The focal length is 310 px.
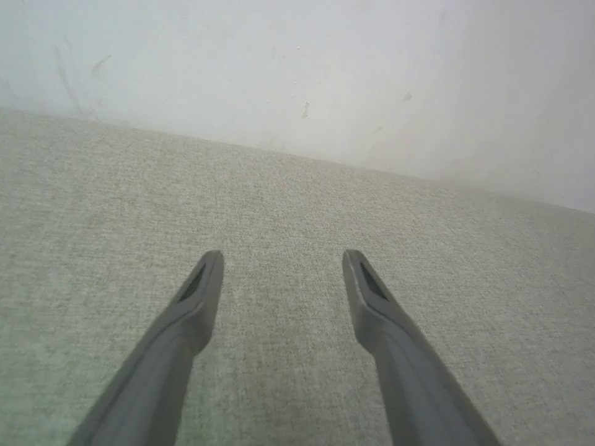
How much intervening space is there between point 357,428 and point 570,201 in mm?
739

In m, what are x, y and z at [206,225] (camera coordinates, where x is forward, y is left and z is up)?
(0.153, 0.046, -0.001)

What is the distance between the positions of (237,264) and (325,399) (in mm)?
64

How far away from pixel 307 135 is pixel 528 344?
1.048 feet

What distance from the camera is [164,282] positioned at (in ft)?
0.394

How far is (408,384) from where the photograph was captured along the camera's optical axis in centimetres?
6.3

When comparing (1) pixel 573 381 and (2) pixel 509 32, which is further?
(2) pixel 509 32

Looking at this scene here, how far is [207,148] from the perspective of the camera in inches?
8.82

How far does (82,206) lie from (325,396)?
0.134m

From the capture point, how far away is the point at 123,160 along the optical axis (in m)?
0.180

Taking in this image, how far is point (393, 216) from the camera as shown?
0.696 feet

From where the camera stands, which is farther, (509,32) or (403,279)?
(509,32)

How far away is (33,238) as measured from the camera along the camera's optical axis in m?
0.119

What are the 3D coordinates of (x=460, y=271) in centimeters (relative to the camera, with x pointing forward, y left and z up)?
(18.1, -9.6, -2.8)

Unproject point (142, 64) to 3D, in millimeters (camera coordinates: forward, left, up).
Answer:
(306, 161, 164)

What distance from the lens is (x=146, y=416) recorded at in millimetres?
54

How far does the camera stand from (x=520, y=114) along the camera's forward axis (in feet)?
1.433

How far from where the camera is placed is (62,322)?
3.85 inches

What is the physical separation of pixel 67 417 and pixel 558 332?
8.67 inches

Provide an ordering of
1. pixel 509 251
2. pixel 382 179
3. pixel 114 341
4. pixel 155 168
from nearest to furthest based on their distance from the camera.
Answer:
pixel 114 341 < pixel 155 168 < pixel 509 251 < pixel 382 179

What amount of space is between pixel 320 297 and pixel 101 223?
0.338 feet

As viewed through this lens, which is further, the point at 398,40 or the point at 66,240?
the point at 398,40

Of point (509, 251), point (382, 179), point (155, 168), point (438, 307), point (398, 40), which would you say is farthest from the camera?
point (398, 40)
